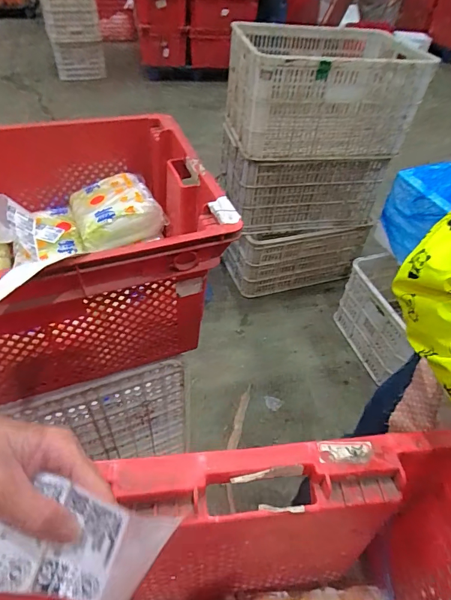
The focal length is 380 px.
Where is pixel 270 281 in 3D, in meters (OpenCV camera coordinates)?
(0.195, -0.082, 1.666)

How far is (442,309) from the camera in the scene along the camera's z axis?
1.001ft

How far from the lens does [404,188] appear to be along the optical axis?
1.266m

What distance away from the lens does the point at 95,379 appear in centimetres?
72.8

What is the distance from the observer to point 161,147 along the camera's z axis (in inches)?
31.36

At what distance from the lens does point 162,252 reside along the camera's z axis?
53.1 centimetres

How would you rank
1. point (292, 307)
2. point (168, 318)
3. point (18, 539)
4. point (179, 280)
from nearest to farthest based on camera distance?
point (18, 539) < point (179, 280) < point (168, 318) < point (292, 307)

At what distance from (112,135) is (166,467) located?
0.705 metres

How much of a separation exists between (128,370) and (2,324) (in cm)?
26.8

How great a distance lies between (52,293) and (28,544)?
0.356 m

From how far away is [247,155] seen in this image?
50.27 inches

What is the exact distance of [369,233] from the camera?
1619mm

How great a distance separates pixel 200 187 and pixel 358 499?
50.6cm

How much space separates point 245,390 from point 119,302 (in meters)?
0.867

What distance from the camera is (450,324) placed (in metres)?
0.303

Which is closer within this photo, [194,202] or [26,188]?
[194,202]

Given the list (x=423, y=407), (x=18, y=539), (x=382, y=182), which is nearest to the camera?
(x=18, y=539)

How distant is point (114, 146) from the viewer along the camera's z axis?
0.816m

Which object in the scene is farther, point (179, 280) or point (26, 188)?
point (26, 188)

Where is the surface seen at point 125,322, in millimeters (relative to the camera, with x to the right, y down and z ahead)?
(-166, 37, 632)

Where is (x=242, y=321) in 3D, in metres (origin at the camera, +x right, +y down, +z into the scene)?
(0.072, 0.092, 1.602)

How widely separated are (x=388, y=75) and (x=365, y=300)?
728 mm

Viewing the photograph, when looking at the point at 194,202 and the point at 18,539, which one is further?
the point at 194,202
